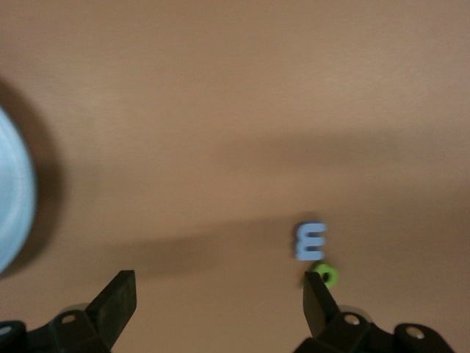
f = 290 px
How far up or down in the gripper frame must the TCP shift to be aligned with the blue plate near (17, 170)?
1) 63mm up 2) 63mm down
1)

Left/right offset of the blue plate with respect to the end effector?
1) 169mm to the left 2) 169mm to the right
1)

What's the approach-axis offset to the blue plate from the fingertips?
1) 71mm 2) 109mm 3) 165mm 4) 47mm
1)

